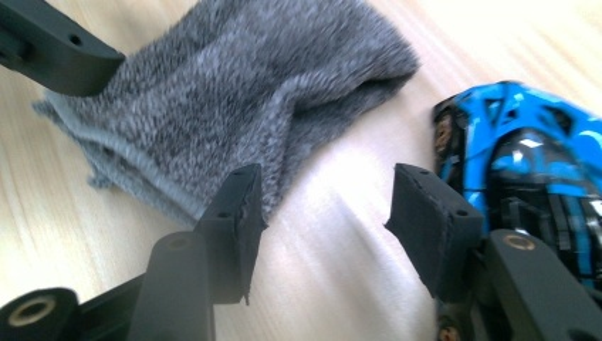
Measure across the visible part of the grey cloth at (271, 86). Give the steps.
True size ≈ 15.1 cm
Edges: (106, 185), (384, 19)
Size in pixels = sqrt((384 - 106)^2 + (185 - 19)^2) = 324 px
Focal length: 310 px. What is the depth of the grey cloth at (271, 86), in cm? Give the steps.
Depth = focal length * true size / size in pixels = 310 * 15.1 / 324 = 14.4 cm
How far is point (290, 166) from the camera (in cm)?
14.3
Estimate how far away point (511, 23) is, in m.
0.184
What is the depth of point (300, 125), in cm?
14.7
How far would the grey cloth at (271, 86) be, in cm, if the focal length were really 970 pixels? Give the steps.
Depth = focal length * true size / size in pixels = 970 * 15.1 / 324 = 45.2 cm
